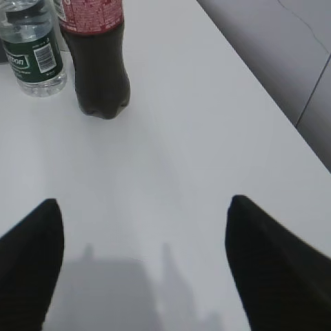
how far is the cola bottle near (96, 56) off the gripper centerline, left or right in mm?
From here, 41 millimetres to the left.

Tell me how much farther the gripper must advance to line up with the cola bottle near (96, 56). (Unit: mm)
That'd be 217 millimetres.

